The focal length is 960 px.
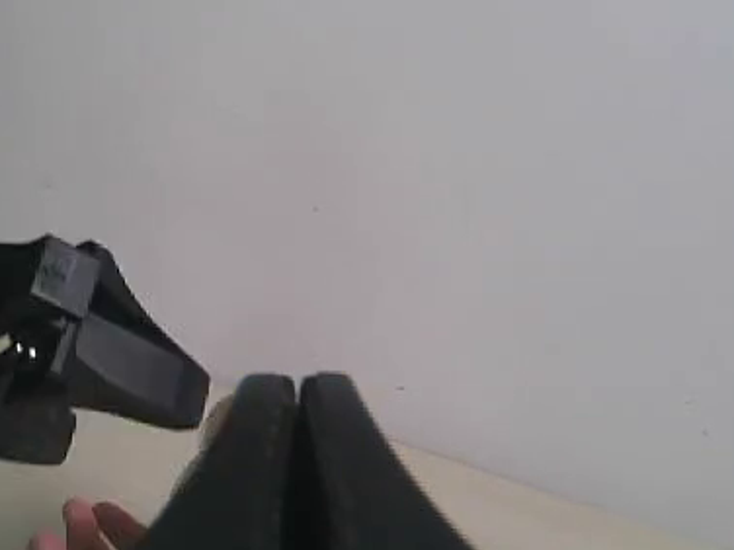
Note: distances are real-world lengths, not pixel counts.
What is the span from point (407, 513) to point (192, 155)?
2.247ft

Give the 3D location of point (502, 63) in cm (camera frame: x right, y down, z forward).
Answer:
(9.4, -14.7, 66.8)

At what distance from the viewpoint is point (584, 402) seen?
0.733 meters

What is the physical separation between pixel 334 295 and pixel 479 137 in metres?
0.169

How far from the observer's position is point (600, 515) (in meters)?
0.751

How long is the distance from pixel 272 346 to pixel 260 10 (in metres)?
0.268

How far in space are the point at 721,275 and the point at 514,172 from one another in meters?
0.153

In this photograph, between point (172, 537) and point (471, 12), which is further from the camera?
point (471, 12)

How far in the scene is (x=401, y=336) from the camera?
752mm

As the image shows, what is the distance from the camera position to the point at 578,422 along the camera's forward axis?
73.8 centimetres

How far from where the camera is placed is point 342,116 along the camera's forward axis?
707 mm

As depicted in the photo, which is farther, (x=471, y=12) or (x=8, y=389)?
(x=471, y=12)

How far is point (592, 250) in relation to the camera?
695 mm

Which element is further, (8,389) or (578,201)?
(578,201)

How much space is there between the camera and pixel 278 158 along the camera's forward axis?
0.731 m

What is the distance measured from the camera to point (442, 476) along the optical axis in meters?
0.749

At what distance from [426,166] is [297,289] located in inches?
5.73

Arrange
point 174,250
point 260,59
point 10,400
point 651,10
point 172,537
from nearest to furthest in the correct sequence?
point 172,537
point 10,400
point 651,10
point 260,59
point 174,250

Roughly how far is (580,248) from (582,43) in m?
0.144

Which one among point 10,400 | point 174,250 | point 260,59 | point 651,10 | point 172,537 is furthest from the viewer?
point 174,250

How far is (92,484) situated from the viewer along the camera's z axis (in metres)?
0.631

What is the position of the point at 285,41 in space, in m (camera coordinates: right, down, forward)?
(-0.060, -0.173, 0.700)

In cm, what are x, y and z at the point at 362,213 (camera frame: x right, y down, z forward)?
(-0.4, -4.6, 72.8)
